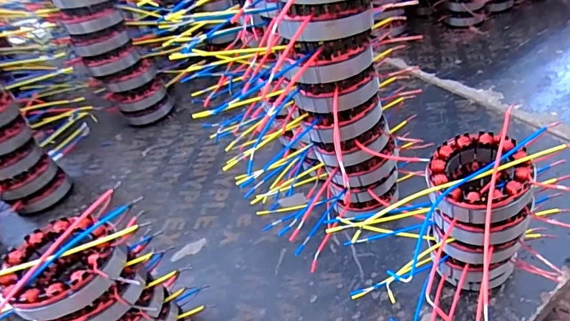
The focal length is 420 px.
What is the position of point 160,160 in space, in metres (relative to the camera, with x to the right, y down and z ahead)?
(-0.191, 0.005, 0.730)

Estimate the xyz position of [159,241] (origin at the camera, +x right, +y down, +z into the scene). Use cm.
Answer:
(-15.9, 11.0, 58.7)

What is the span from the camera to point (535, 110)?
1.945 ft

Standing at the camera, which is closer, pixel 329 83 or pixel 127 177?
pixel 329 83

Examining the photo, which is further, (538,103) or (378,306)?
(538,103)

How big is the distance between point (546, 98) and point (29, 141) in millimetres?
761

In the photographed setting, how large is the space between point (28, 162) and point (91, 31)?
21.8 cm

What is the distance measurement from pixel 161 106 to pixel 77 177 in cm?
18.6

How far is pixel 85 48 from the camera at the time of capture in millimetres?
750

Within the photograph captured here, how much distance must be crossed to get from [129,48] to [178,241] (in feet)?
1.186

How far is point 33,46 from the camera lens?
82.1 centimetres

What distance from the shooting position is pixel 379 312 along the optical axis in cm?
41.8

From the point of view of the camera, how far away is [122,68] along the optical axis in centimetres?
76.5

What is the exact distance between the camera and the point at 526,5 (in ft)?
2.851

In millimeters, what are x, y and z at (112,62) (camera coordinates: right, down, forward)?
(-263, -151, 758)

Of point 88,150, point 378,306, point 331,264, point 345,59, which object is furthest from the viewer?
point 88,150

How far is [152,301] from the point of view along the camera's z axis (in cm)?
40.0

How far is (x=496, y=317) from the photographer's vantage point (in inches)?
14.70

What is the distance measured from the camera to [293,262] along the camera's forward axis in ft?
1.641

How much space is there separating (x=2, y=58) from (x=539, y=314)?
87.1 cm

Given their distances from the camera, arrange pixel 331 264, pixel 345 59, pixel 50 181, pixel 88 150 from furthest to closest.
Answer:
1. pixel 88 150
2. pixel 50 181
3. pixel 331 264
4. pixel 345 59

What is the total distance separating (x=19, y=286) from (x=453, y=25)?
0.835 metres

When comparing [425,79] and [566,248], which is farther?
[425,79]
